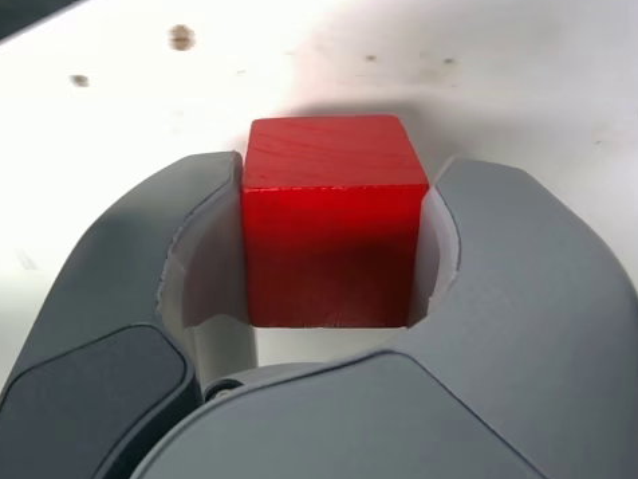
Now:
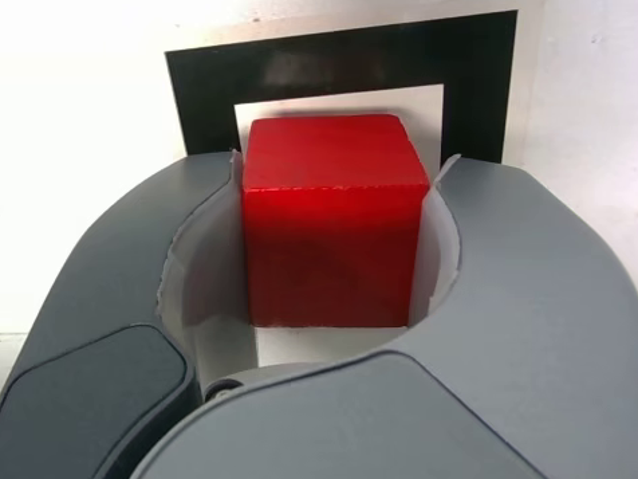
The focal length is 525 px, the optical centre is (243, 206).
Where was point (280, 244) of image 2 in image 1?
moved
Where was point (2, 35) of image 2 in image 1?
out of view
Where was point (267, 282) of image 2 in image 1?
moved
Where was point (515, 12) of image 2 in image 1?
out of view
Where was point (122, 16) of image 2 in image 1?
out of view
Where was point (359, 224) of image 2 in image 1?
moved
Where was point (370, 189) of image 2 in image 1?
moved
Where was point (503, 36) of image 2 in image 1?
out of view
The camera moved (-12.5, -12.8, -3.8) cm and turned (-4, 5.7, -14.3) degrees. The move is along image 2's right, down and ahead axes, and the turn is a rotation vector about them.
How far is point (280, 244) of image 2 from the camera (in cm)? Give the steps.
Match in image 1: it moved, so can't triangulate
Depth ~ 11.8 cm
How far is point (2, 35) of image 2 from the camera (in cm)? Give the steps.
Match in image 1: out of view, so can't triangulate
Depth ~ 15.7 cm
